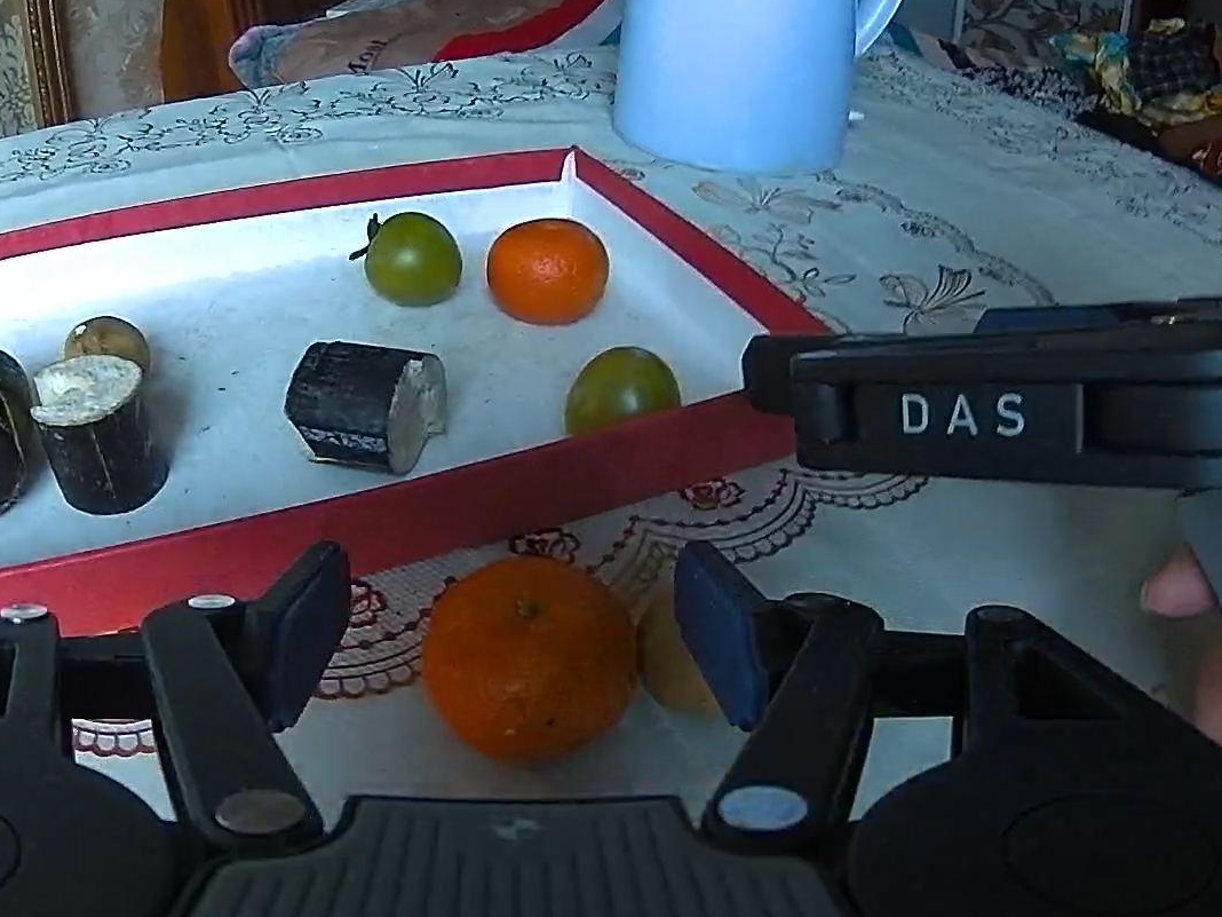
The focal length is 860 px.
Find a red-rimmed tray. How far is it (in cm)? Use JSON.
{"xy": [221, 291], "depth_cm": 32.3}
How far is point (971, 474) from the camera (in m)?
0.113
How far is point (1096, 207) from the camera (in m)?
0.459
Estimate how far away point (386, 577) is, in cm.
20.6
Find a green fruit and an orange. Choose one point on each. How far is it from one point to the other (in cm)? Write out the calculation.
Green fruit: at (621, 384), depth: about 22.9 cm
Orange: at (545, 270), depth: about 29.3 cm
Gap in the image plane: about 4.1 cm
Depth gap = 29.3 - 22.9 = 6.4 cm
Straight-line distance = sqrt(gap in the image plane^2 + depth gap^2) = sqrt(4.1^2 + 6.4^2) = 7.6 cm
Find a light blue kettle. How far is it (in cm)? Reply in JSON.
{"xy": [748, 17], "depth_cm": 43.7}
